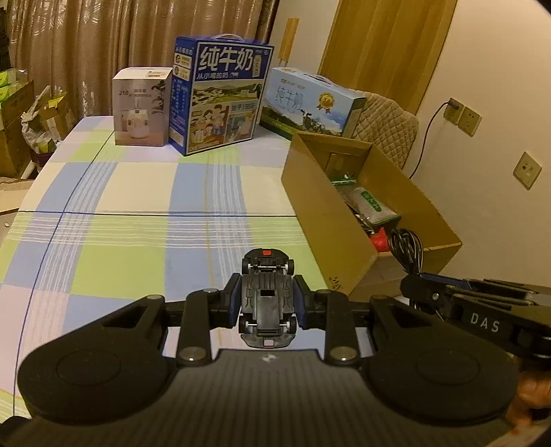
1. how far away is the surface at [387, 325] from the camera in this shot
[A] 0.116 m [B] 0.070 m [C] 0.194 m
B
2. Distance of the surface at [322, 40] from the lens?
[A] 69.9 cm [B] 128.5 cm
A
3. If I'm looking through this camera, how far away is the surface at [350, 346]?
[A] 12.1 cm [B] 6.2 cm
B
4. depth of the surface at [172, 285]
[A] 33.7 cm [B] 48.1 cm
A
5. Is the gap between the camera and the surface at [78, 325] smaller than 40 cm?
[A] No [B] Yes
B
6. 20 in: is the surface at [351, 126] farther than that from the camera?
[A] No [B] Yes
B
